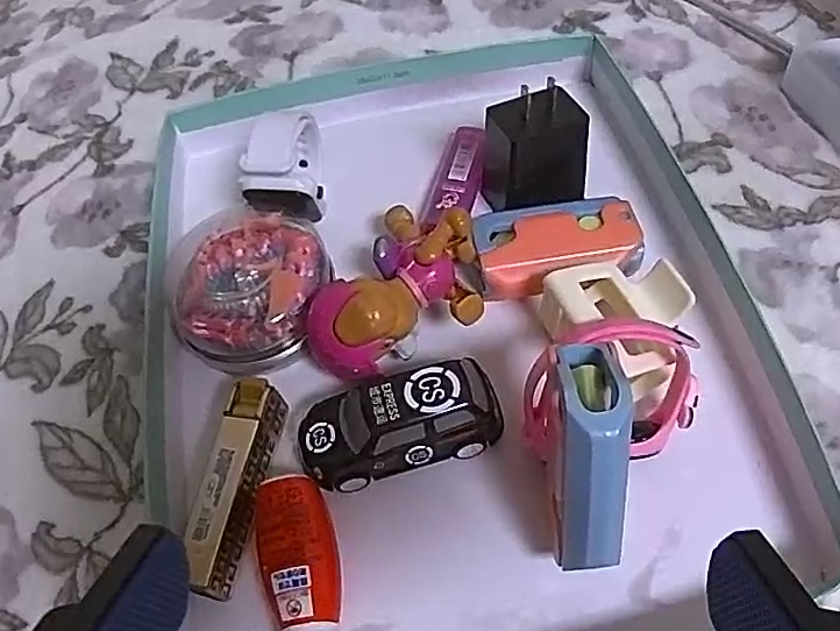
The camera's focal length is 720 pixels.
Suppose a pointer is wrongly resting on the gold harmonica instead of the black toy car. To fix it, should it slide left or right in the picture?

Right

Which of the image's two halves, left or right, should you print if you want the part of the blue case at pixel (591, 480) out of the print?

Left

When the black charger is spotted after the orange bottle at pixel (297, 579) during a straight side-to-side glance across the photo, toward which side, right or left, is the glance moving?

Right

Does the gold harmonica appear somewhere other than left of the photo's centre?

No

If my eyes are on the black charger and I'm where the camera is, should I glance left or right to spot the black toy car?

Left

